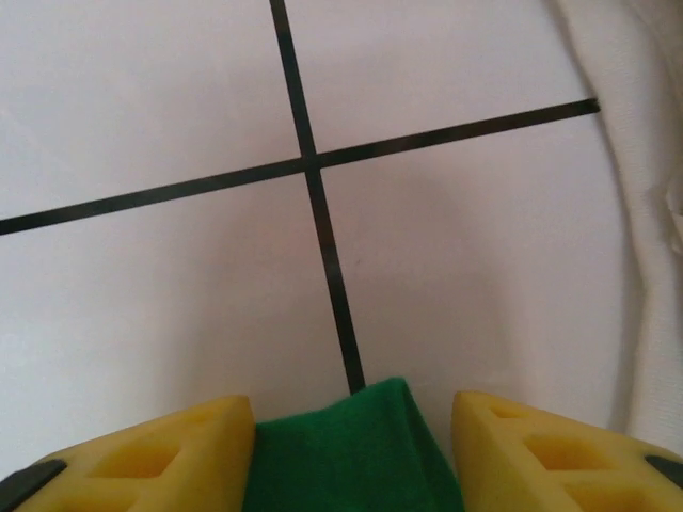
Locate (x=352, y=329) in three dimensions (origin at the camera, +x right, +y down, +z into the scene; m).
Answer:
(0.003, 0.016, 0.097)

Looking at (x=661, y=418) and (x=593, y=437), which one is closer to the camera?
(x=593, y=437)

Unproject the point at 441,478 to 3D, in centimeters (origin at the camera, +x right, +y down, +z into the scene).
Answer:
(2.2, 4.7, 9.1)

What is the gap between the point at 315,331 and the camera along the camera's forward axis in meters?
0.097

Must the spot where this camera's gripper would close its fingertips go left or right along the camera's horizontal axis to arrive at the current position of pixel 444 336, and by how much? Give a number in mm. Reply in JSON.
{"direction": "right", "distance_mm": 22}

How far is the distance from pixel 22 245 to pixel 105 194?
0.023 meters

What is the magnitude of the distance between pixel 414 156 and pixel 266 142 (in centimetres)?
3.6

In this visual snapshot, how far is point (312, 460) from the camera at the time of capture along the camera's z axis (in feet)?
0.300

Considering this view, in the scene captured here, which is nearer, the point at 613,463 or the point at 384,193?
the point at 613,463

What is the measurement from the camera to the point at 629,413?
94 mm

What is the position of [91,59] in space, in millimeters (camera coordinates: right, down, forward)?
(-64, -51, 106)

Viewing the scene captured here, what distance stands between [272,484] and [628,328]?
88mm

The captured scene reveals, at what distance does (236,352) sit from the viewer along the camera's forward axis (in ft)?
0.317

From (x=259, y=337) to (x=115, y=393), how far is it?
3.5 centimetres

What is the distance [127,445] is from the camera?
0.230ft

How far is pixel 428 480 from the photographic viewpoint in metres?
0.090

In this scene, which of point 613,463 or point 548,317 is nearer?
point 613,463

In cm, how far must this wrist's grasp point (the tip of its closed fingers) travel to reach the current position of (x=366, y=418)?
0.4

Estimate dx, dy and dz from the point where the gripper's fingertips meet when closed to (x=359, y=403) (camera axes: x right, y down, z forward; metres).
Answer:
(0.002, -0.003, 0.001)

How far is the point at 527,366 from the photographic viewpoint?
9.6cm

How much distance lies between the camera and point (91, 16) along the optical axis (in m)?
0.108

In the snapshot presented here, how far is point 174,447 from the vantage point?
2.77 inches

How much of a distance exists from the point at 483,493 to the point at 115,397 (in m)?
0.080

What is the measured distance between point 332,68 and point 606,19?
0.069 m
